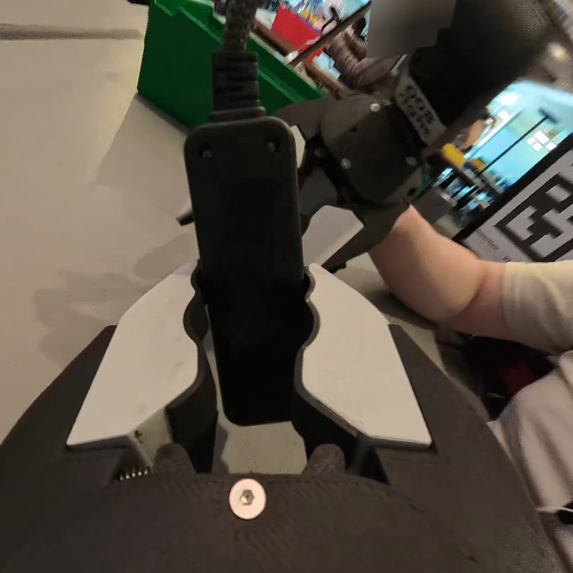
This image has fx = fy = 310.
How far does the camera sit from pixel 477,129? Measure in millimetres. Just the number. 4484
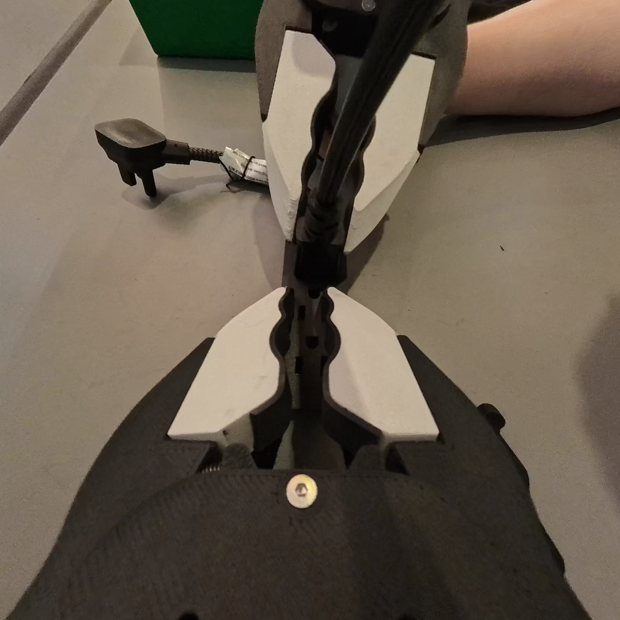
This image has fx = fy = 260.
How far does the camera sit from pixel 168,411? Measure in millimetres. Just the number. 69
